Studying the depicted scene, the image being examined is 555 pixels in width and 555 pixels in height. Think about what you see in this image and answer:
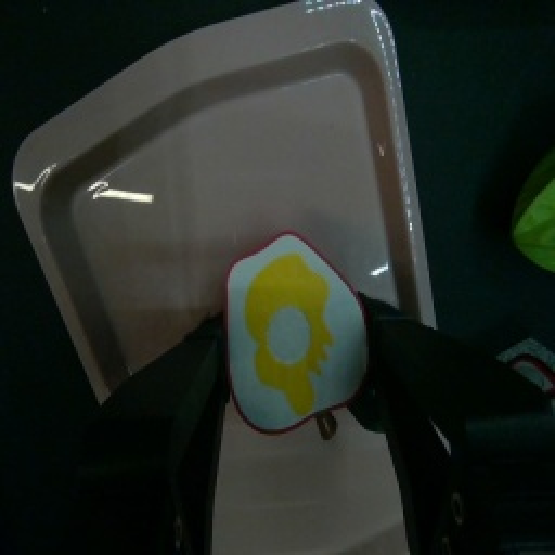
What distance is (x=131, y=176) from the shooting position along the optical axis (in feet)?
0.43

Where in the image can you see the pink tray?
[196, 217]
